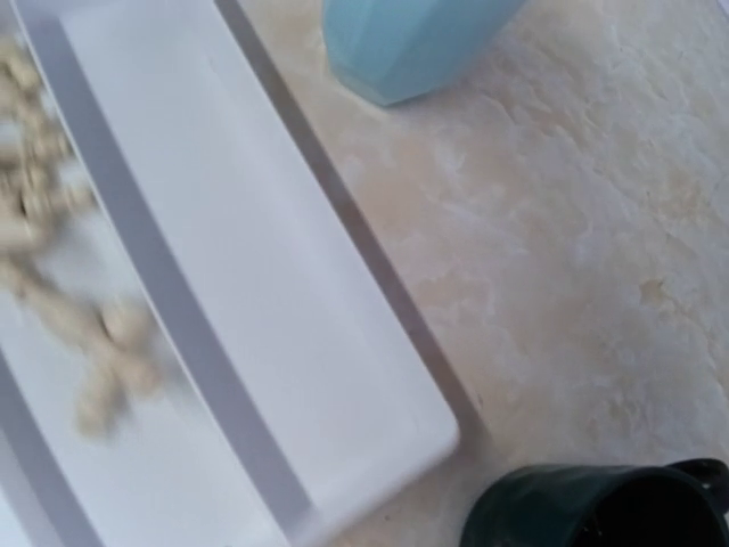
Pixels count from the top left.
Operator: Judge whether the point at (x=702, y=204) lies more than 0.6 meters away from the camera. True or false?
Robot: false
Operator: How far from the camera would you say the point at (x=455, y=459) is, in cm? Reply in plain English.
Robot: In this image, the depth of the point at (x=455, y=459) is roughly 26 centimeters.
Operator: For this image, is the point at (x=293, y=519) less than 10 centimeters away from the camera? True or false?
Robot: false
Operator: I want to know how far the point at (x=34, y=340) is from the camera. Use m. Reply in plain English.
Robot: Relative to the camera, the point at (x=34, y=340) sits at a depth of 0.22 meters.
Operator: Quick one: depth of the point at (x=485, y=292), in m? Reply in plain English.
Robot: Relative to the camera, the point at (x=485, y=292) sits at a depth of 0.29 meters.
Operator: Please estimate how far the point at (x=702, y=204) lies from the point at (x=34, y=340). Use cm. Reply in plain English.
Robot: Measured in 3D, the distance from the point at (x=702, y=204) to the point at (x=34, y=340) is 39 centimeters.
